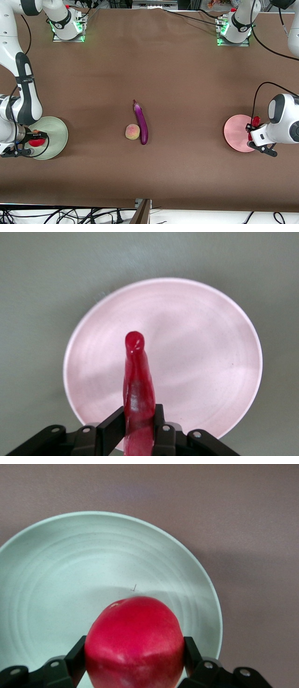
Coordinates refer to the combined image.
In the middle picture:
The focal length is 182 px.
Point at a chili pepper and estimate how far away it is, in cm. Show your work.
Position in the image: (138, 386)
Opposite edges: (123, 393), (154, 393)
Size in pixels = 154 - 123 = 31 px
True size ~ 2.4 cm
Distance from the camera = focal length * true size / size in pixels = 182 * 2.4 / 31 = 14.1 cm
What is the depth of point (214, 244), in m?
0.167
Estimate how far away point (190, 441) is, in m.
0.106
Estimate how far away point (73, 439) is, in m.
0.105
